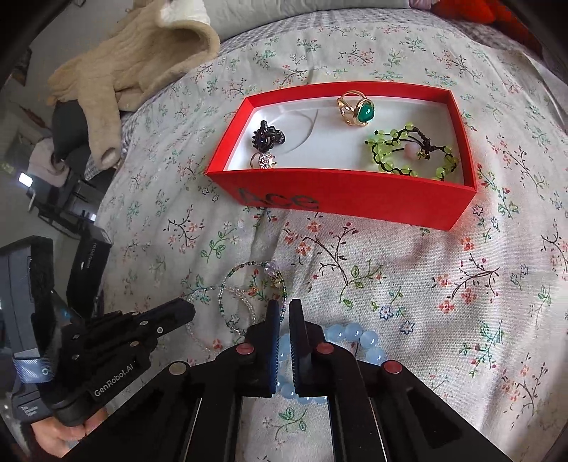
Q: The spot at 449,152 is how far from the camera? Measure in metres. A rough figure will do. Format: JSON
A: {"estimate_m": 0.09}
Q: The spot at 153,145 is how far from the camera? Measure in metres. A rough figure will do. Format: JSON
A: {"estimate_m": 0.36}
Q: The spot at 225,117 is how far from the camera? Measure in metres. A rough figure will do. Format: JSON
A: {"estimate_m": 0.28}
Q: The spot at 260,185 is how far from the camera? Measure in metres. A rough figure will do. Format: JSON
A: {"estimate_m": 0.15}
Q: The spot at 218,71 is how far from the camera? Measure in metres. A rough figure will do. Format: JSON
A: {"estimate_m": 0.31}
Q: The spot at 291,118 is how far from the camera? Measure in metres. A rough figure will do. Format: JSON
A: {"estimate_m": 0.17}
